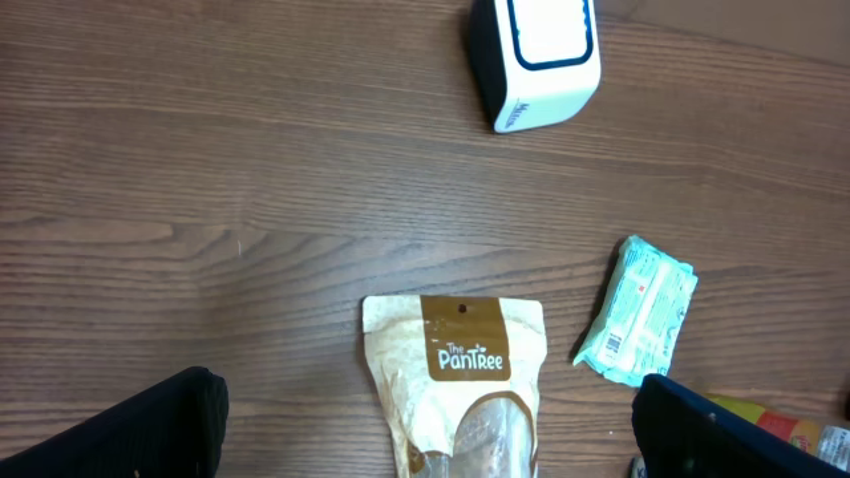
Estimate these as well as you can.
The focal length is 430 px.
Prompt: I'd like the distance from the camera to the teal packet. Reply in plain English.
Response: Estimated at 35.9cm.

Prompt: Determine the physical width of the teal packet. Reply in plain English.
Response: The teal packet: about 7.2cm.

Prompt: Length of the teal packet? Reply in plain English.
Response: I'd say 11.8cm.

